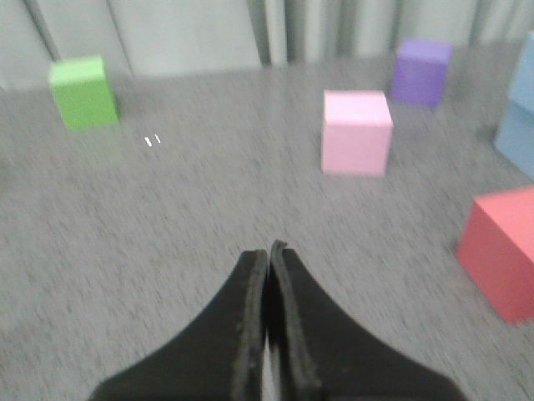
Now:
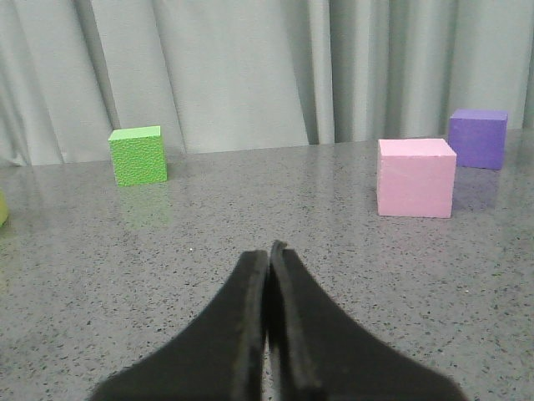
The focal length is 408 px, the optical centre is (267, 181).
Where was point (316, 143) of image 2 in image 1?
[268, 62]
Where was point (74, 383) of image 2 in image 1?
[67, 373]
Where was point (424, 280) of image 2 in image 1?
[353, 251]
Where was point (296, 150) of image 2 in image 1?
[248, 77]
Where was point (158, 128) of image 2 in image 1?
[100, 63]
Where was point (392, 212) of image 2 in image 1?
[334, 171]
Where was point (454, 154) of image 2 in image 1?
[389, 121]
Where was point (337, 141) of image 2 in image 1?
[289, 59]
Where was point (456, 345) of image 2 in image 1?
[369, 319]
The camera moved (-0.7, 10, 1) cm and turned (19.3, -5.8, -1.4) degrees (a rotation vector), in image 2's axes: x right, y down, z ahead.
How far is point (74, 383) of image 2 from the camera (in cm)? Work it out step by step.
Match in image 1: (67, 373)
Lens distortion: small
Corrected for the turn = (67, 373) rotated by (-19.3, 5.8, 1.4) degrees = (66, 558)
Disparity in y = 558 − 383 = 175 px
Pixels from centre = 558 − 181 = 377 px
Depth = (focal length × move down − pixels from centre × move ahead) / disparity = (408 × 10 − 377 × 1) / 175 = (4080 − 377) / 175 = 3703 / 175 = 21.2 cm
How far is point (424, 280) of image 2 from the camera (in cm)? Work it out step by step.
Match in image 1: (353, 251)
Lens distortion: small
Corrected for the turn = (353, 251) rotated by (-19.3, 5.8, 1.4) degrees = (408, 415)
Disparity in y = 415 − 280 = 135 px
Pixels from centre = 415 − 181 = 234 px
Depth = (focal length × move down − pixels from centre × move ahead) / disparity = (408 × 10 − 234 × 1) / 135 = (4080 − 234) / 135 = 3846 / 135 = 28.5 cm
